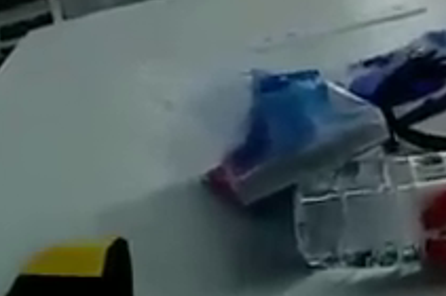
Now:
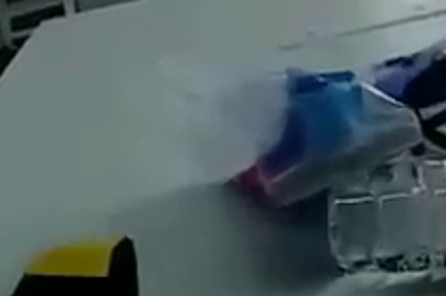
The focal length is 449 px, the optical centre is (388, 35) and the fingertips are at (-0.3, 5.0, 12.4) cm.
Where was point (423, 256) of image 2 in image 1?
[392, 252]
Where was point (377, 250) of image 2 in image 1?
[343, 246]
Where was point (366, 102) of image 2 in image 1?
[332, 101]
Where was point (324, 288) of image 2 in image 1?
[293, 284]
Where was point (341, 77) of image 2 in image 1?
[305, 76]
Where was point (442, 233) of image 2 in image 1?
[407, 228]
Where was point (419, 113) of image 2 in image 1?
[389, 110]
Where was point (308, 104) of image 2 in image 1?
[272, 104]
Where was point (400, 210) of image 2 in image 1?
[364, 206]
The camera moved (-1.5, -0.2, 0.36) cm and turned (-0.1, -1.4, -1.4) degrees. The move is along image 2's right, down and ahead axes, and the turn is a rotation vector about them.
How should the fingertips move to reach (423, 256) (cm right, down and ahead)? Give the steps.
Match in image 1: (392, 252)
Lens distortion: too large to triangulate
Estimated depth ≈ 21.2 cm
Right of the camera ≈ 1.8 cm
Down from the camera ≈ 11.4 cm
From the fingertips = (right, down, depth) - fingertips = (1.8, 11.4, 21.2) - (-0.3, 5.0, 12.4) = (2.1, 6.4, 8.8) cm
Would closing now pinch that exact spot? no
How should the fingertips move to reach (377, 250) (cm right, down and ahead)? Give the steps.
Match in image 1: (343, 246)
Lens distortion: too large to triangulate
Estimated depth ≈ 21.2 cm
Right of the camera ≈ -0.6 cm
Down from the camera ≈ 11.0 cm
From the fingertips = (right, down, depth) - fingertips = (-0.6, 11.0, 21.2) - (-0.3, 5.0, 12.4) = (-0.3, 6.0, 8.8) cm
Would closing now pinch that exact spot? no
